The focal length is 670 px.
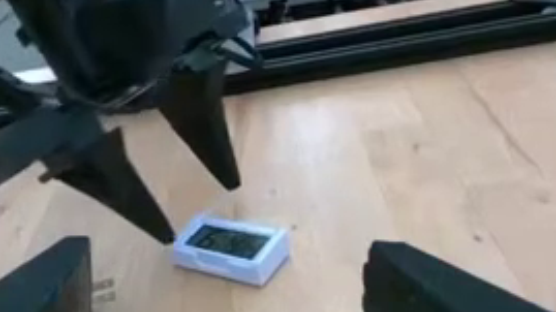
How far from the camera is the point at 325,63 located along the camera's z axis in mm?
604

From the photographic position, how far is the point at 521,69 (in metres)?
0.564

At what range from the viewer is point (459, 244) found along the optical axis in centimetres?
37.7

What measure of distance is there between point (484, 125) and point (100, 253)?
27.7cm

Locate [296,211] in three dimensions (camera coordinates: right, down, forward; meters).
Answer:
(0.010, 0.035, 0.426)

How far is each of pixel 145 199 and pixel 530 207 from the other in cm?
21.3

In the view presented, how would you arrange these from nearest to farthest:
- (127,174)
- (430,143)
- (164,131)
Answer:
(127,174) → (430,143) → (164,131)

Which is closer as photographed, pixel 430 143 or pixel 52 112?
pixel 52 112

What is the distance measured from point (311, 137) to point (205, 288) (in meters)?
0.178

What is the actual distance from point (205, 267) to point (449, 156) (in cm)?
18.4

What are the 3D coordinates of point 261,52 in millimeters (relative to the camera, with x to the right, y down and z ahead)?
(-18, -99, 644)

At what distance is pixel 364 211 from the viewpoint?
41.6 cm

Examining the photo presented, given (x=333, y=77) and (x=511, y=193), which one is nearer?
(x=511, y=193)

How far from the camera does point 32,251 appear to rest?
42.5 cm

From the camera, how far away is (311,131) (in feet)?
1.713

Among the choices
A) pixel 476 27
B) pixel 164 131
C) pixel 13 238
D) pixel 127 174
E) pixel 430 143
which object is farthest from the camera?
pixel 476 27

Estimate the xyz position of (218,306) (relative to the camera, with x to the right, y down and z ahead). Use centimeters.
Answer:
(-3.3, 8.0, 35.5)

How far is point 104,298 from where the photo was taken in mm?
372

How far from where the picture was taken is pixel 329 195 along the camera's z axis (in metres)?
0.438

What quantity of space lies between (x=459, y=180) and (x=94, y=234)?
0.768 feet

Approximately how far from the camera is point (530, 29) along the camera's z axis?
0.602m

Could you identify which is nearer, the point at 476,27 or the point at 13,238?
the point at 13,238

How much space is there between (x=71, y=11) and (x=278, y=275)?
179 mm
